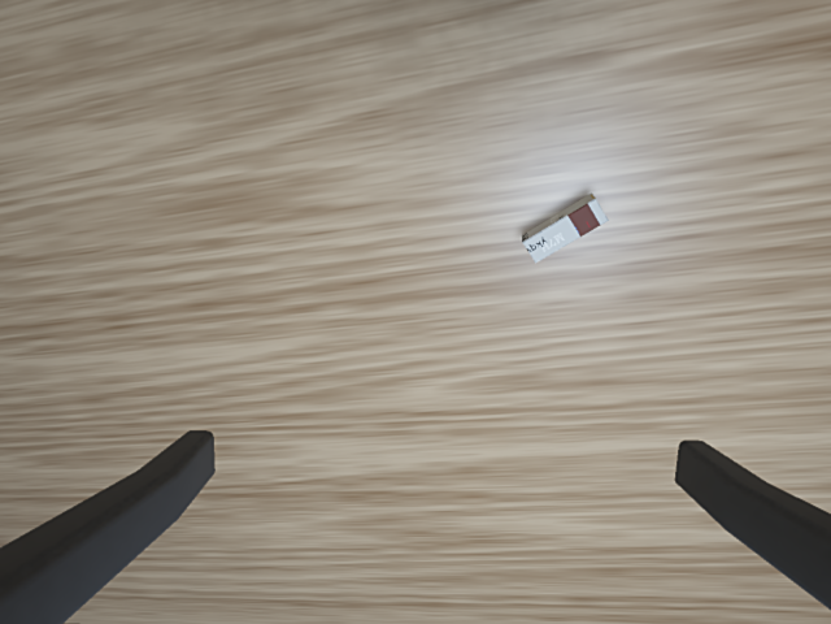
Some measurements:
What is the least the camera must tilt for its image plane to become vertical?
Approx. 66 deg
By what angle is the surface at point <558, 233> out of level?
Approx. 0 deg
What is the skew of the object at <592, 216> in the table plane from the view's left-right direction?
Approx. 35 deg
